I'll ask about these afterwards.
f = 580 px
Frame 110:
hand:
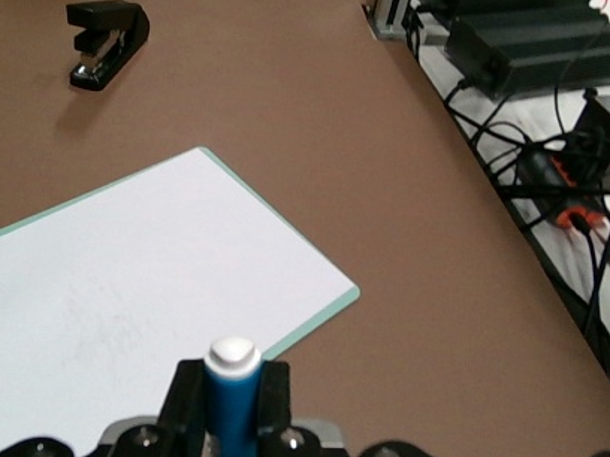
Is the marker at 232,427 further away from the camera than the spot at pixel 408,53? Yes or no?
No.
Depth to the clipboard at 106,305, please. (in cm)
42.8
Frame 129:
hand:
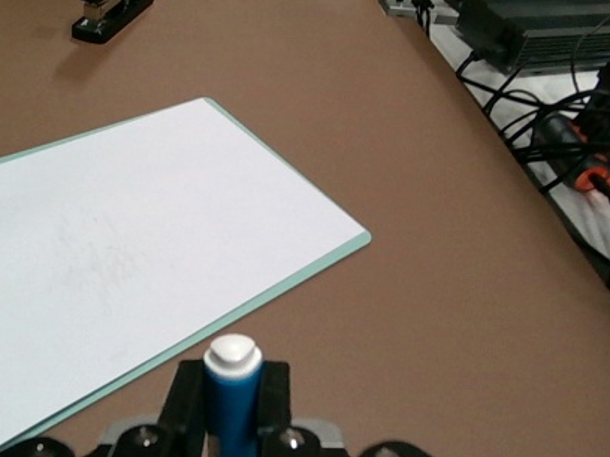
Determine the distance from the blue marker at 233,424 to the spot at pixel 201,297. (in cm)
23.2
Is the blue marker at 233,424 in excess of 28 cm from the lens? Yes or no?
No.
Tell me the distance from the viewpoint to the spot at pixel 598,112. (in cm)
53.0
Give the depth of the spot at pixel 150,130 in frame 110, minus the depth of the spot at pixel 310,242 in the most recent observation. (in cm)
14.6
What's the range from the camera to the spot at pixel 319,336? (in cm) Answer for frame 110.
44.5
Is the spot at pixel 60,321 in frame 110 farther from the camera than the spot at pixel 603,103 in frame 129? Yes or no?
No.
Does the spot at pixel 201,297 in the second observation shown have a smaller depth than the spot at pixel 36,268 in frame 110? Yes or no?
Yes.
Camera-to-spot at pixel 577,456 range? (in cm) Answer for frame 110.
41.5
